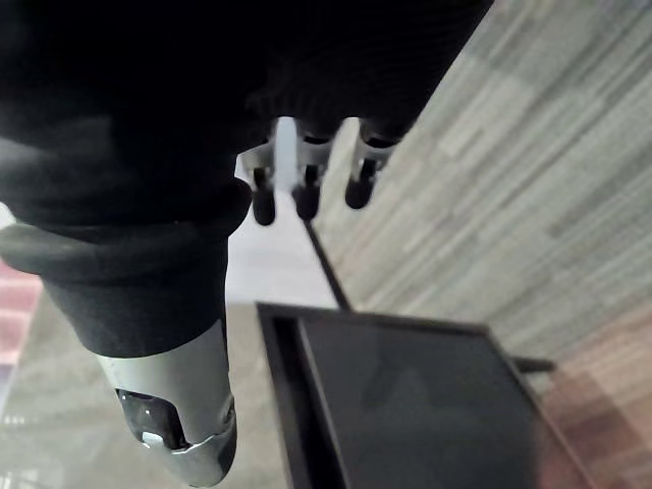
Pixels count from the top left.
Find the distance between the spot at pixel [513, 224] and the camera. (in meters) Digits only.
0.690

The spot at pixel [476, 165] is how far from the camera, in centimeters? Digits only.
78.9

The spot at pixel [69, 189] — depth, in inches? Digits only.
1.6

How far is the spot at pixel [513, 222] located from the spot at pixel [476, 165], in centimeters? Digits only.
18.8

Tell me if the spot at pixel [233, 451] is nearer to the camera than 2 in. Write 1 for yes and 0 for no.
0

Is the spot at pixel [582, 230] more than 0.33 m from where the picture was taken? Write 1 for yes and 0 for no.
1

